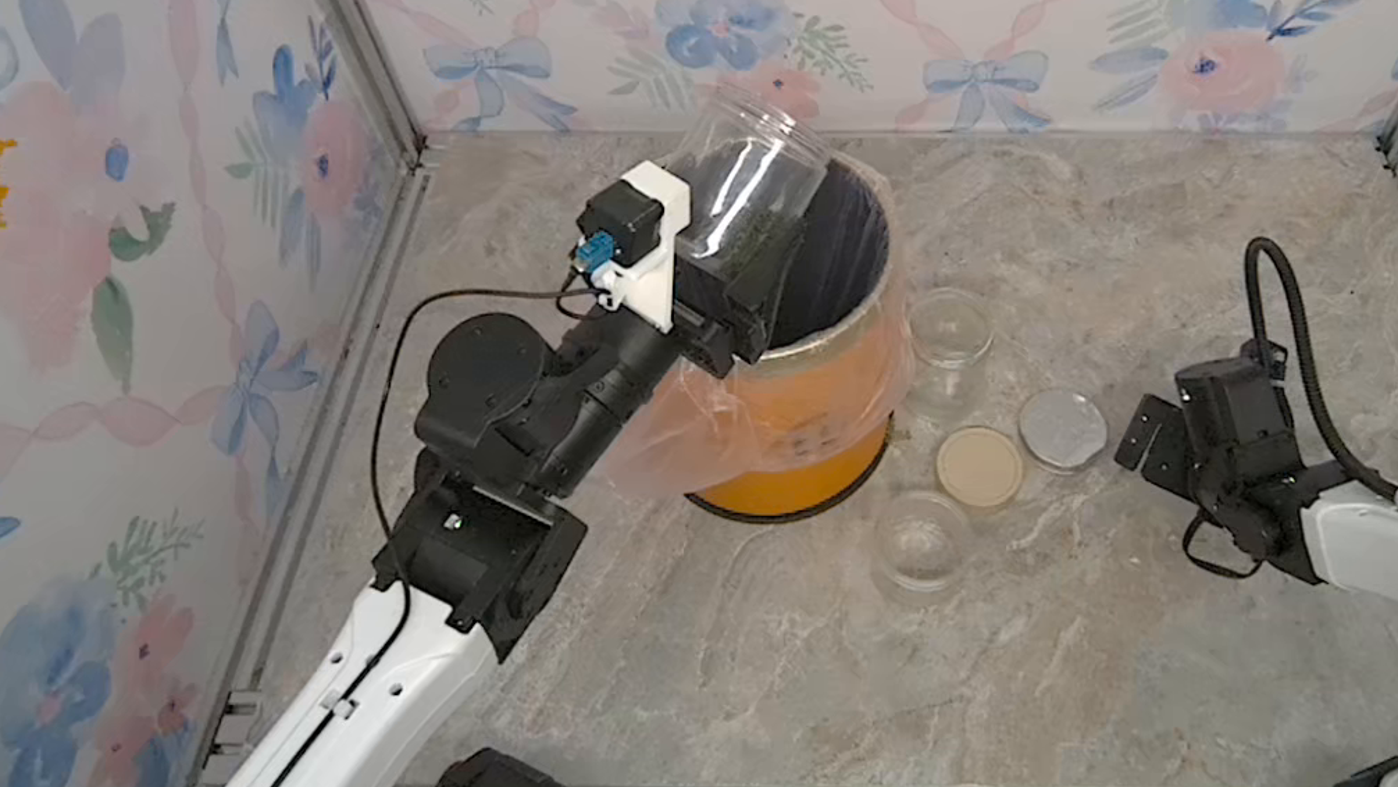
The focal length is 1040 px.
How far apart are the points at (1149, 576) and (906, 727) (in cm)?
25.0
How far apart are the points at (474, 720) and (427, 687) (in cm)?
40.9
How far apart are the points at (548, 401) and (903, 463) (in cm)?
54.3
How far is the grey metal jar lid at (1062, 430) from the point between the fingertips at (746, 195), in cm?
48.9
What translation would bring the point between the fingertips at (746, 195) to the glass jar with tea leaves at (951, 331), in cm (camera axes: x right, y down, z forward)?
15.7, 10.8, 30.5
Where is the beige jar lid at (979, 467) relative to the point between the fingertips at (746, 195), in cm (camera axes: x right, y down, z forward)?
18.3, 23.5, 31.8
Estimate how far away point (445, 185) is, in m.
1.213
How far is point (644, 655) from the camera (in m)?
0.864
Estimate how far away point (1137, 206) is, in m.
1.186
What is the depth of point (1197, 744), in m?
0.822
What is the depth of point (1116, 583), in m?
0.904
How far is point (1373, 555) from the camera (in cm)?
60.7
